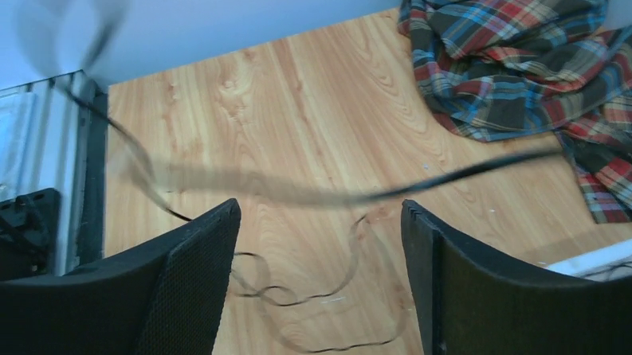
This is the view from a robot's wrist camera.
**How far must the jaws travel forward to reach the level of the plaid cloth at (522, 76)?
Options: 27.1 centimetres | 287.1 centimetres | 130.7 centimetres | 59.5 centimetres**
27.1 centimetres

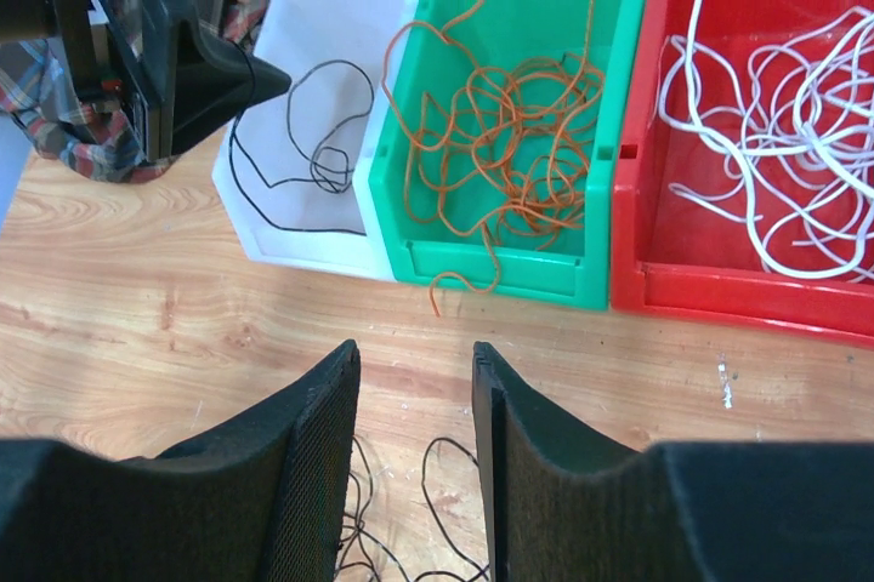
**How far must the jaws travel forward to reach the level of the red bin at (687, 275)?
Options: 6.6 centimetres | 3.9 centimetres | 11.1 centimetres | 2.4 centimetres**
6.6 centimetres

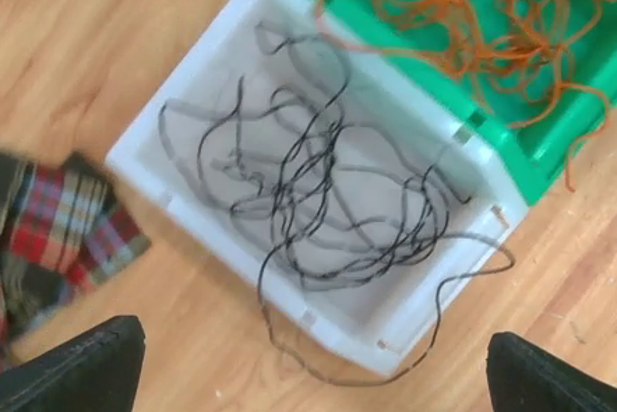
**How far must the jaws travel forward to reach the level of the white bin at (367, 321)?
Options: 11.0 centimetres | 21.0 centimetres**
11.0 centimetres

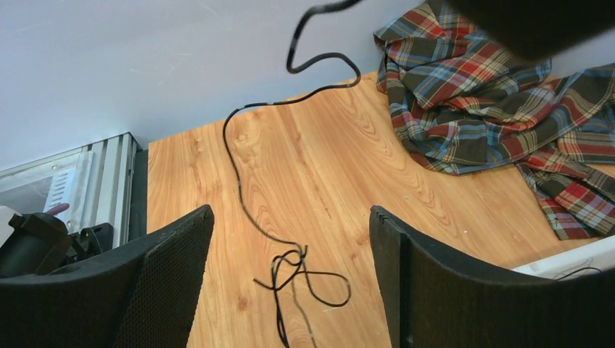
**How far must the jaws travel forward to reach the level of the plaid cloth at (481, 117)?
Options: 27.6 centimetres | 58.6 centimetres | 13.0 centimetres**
27.6 centimetres

